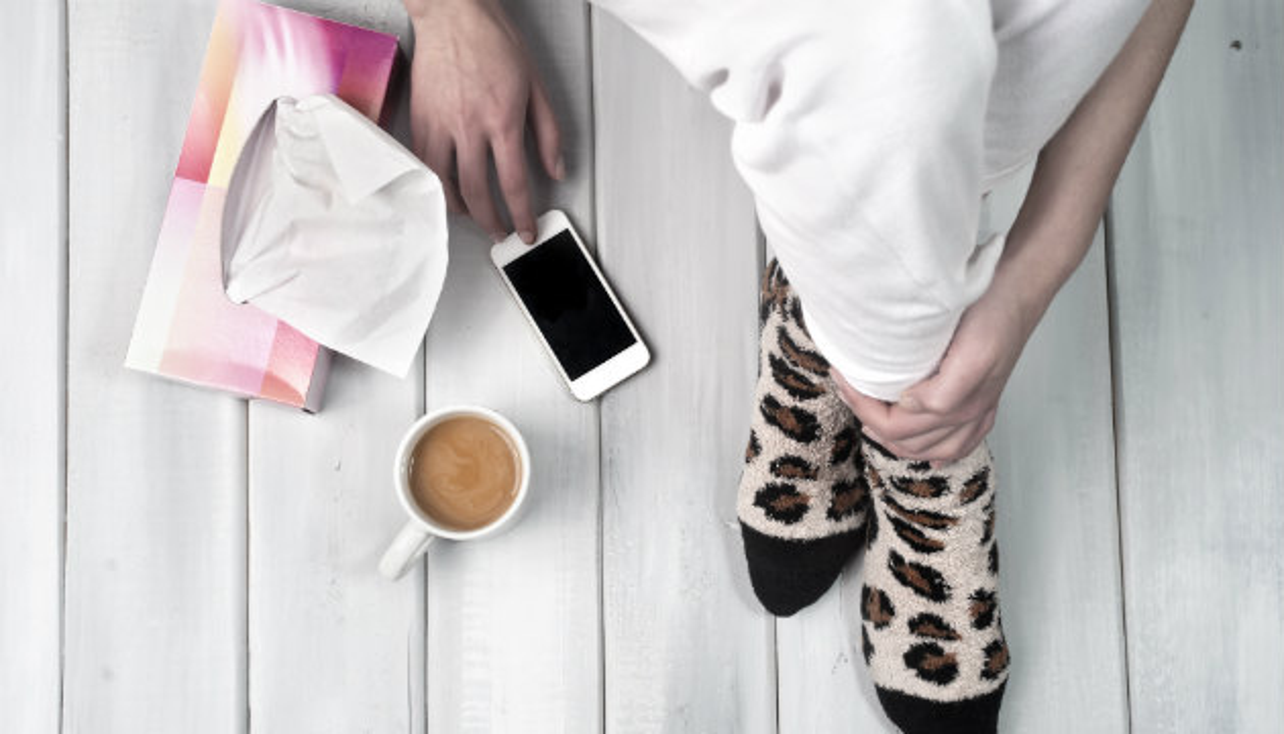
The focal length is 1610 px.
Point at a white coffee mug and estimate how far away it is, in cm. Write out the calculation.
Location: (420, 518)
Edge pixels: (386, 575), (500, 416)
Size in pixels = √((500 − 386)² + (575 − 416)²) = 196 px
Physical size ≈ 12.6 cm
Distance from the camera = focal length × physical size ÷ size in pixels = 1610 × 12.6 ÷ 196 = 103.5 cm
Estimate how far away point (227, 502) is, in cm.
110.6
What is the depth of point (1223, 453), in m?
1.096
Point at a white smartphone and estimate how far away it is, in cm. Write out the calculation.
Location: (571, 306)
Edge pixels: (516, 235), (618, 382)
Size in pixels = √((618 − 516)² + (382 − 235)²) = 179 px
Physical size ≈ 12.1 cm
Distance from the camera = focal length × physical size ÷ size in pixels = 1610 × 12.1 ÷ 179 = 108.8 cm
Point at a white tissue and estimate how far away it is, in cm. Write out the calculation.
Location: (337, 231)
Edge pixels: (272, 105), (408, 370)
Size in pixels = √((408 − 272)² + (370 − 105)²) = 298 px
Physical size ≈ 19.0 cm
Distance from the camera = focal length × physical size ÷ size in pixels = 1610 × 19.0 ÷ 298 = 102.7 cm
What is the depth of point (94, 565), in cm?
110.8
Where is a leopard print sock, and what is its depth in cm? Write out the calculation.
Location: (797, 463)
Edge pixels: (773, 259), (801, 606)
Size in pixels = √((801 − 773)² + (606 − 259)²) = 348 px
Physical size ≈ 22.4 cm
Distance from the camera = focal length × physical size ÷ size in pixels = 1610 × 22.4 ÷ 348 = 103.6 cm
